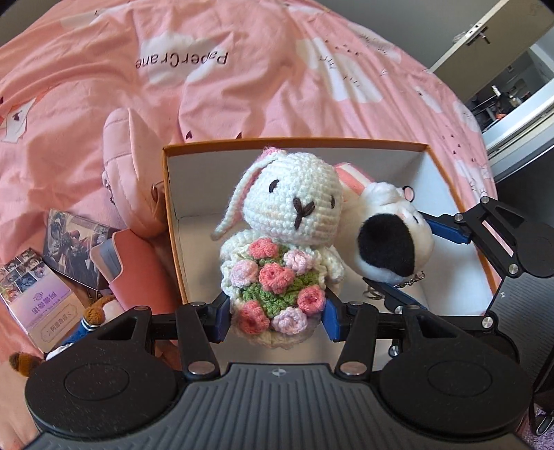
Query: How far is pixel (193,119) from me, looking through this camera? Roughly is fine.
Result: Roughly 33 centimeters.
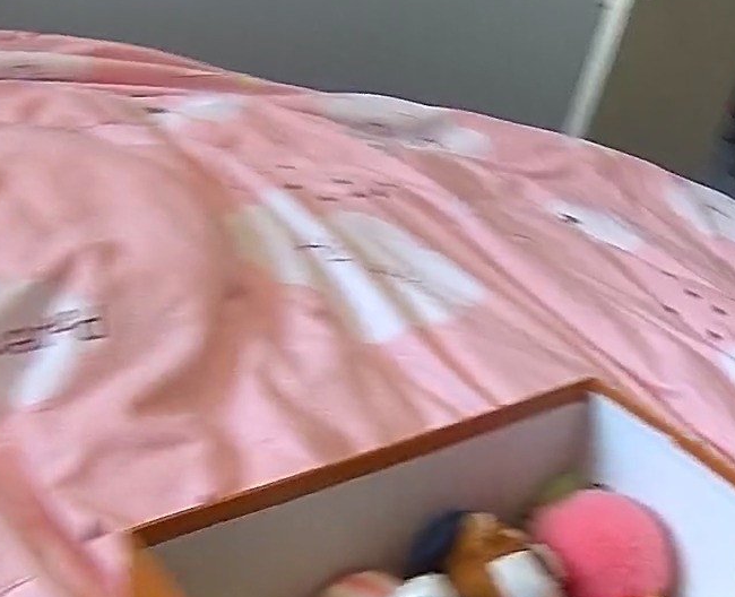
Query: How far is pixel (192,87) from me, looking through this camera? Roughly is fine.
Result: Roughly 111 centimeters.
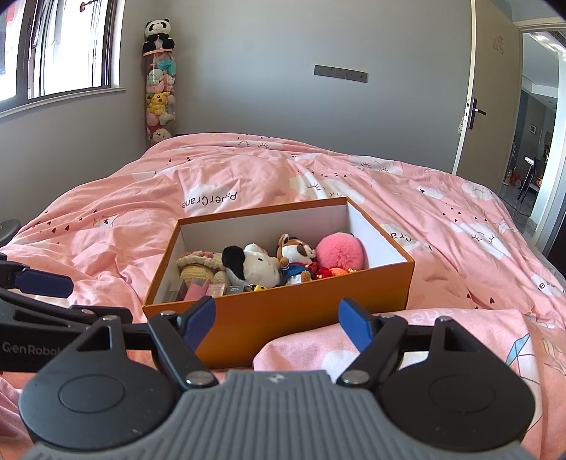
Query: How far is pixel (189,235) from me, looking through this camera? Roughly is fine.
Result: Roughly 44 centimeters.
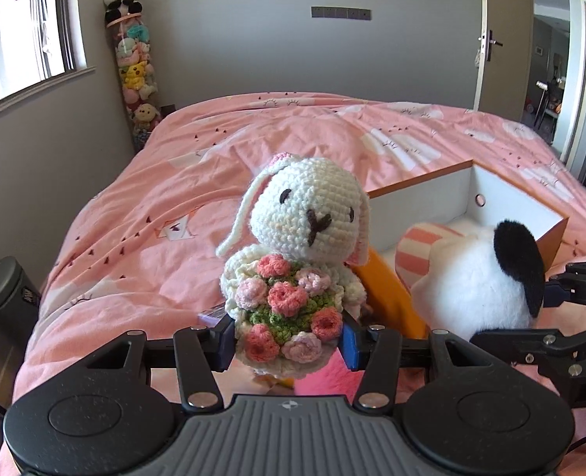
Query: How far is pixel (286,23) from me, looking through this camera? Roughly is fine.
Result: Roughly 165 centimeters.
